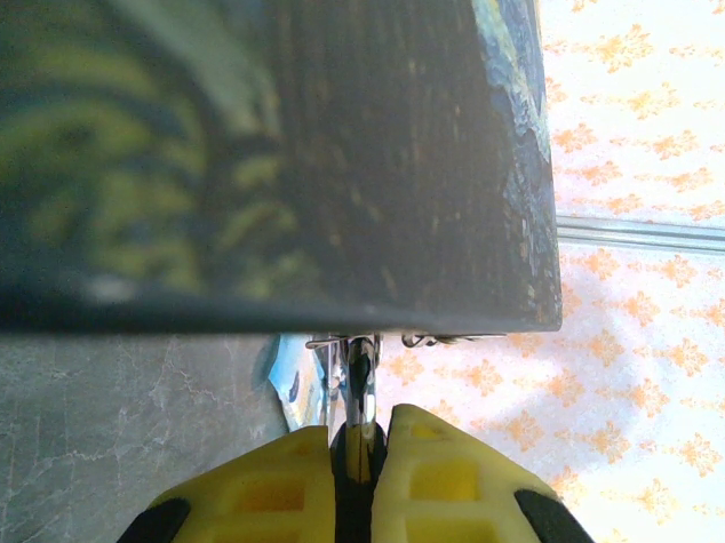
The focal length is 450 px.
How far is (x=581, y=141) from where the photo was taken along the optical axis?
1.962 ft

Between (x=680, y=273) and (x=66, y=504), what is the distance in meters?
0.872

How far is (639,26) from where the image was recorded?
1.443ft

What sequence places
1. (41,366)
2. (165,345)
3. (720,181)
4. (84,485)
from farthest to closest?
(720,181)
(165,345)
(84,485)
(41,366)

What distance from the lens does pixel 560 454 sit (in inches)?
26.08

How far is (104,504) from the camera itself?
14.8 cm

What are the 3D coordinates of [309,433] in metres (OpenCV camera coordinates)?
(-0.010, 0.029, 0.081)

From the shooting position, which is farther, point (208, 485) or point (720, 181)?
point (720, 181)

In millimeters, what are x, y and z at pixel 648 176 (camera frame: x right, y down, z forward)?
(411, -136, 645)

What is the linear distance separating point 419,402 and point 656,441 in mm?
350

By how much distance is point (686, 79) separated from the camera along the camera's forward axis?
487mm

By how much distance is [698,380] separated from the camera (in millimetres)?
685

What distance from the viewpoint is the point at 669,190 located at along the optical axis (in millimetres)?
666

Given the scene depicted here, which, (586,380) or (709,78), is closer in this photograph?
(709,78)

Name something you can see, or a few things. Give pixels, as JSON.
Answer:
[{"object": "tin", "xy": [284, 158]}]

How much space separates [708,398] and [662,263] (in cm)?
21.9

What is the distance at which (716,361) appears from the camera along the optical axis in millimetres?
692

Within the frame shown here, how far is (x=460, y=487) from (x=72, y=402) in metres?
0.117
